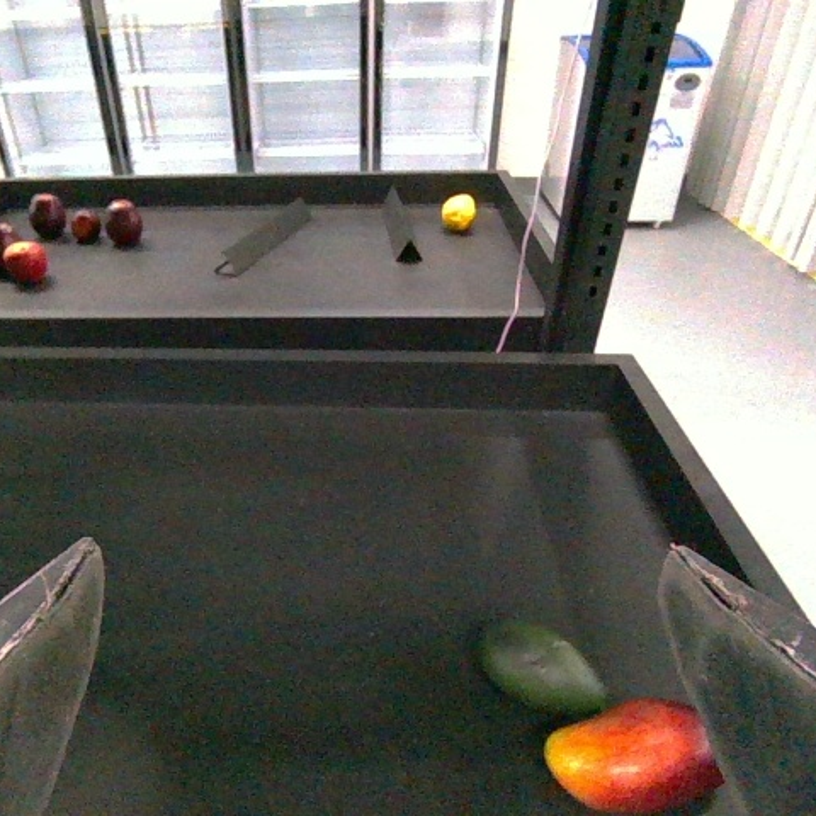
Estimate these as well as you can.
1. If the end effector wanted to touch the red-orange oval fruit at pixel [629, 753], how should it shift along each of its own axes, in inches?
7.4 inches to the right, 13.1 inches down and 7.4 inches forward.
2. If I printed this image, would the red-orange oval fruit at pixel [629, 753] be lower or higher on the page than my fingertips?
Lower.
